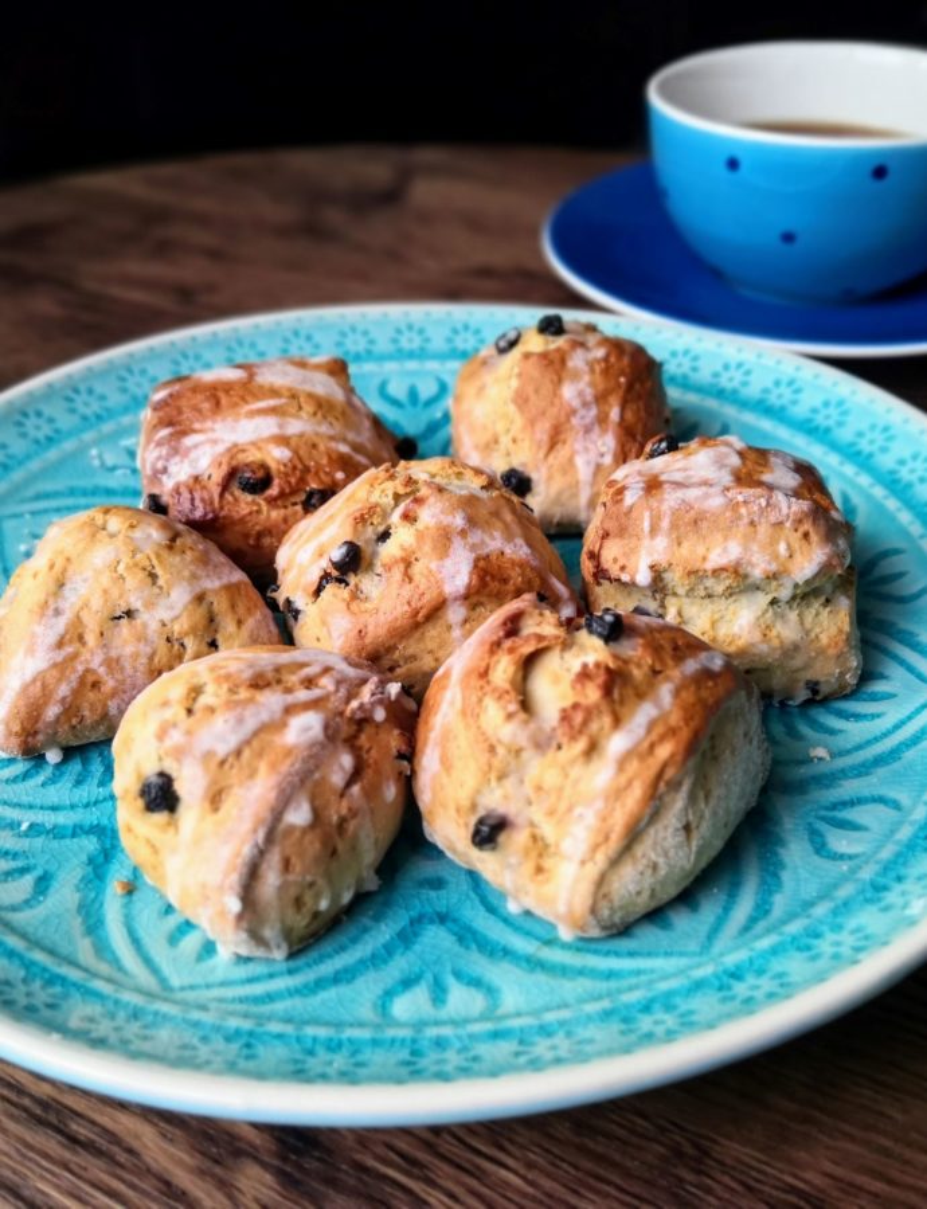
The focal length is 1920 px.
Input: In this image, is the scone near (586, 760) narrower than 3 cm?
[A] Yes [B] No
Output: B
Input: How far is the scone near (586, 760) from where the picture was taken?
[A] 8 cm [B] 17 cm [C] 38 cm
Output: C
